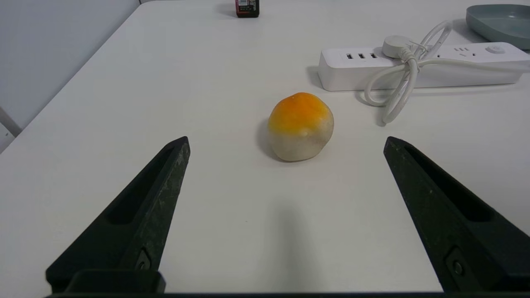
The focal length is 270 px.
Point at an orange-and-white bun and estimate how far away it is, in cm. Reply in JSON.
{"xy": [300, 126], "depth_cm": 21.2}
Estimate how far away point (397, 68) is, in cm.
28.4
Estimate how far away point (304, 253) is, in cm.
17.6
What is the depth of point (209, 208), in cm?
20.3
